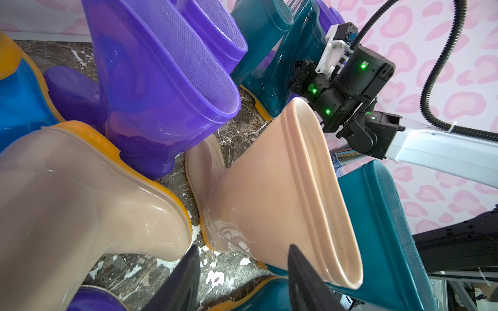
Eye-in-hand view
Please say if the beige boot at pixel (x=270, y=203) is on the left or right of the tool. Right, as far as I can tell.
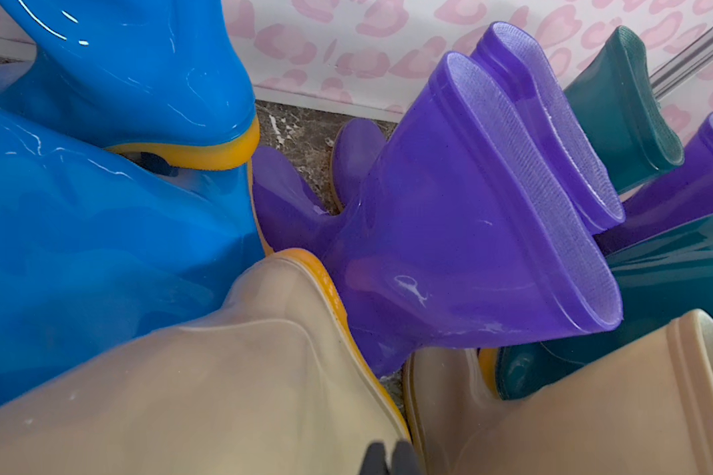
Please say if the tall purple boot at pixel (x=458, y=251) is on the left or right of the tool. Right, as far as I can tell.
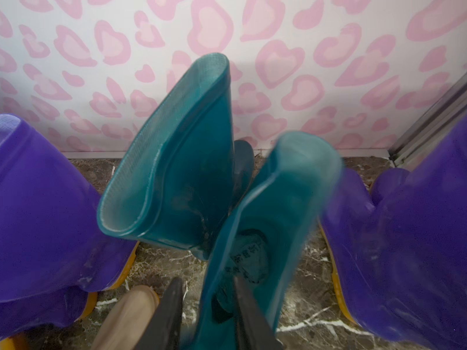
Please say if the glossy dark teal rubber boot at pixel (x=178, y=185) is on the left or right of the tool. Left, as far as I can tell.
